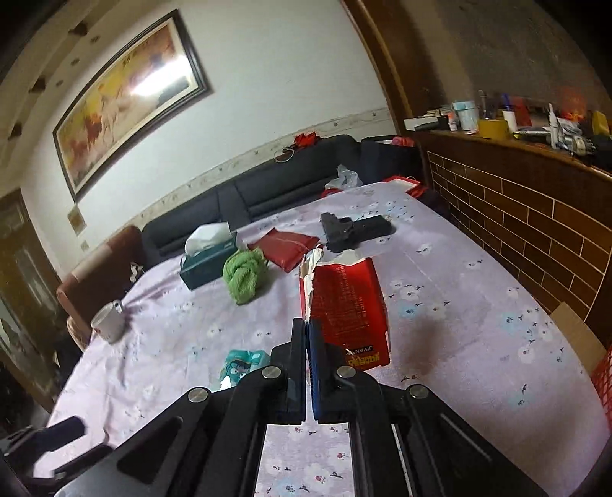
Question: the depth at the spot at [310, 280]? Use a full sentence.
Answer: The spot at [310, 280] lies at roughly 14.0 centimetres from the camera.

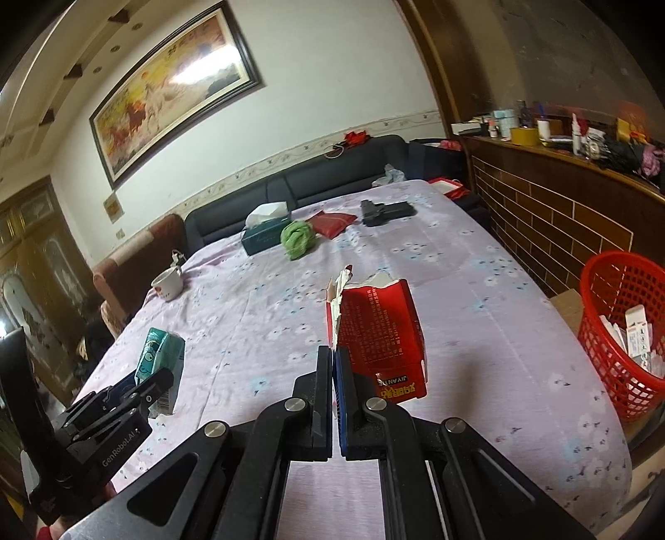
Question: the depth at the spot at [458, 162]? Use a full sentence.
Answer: The spot at [458, 162] lies at roughly 112.1 centimetres from the camera.

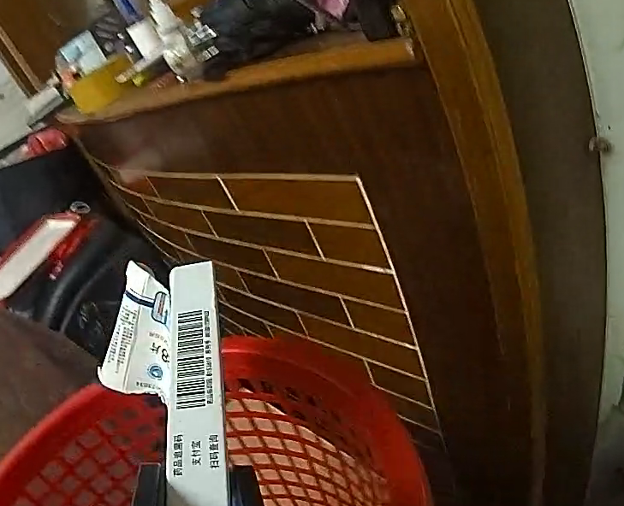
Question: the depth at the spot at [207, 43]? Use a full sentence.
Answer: The spot at [207, 43] lies at roughly 43.6 centimetres from the camera.

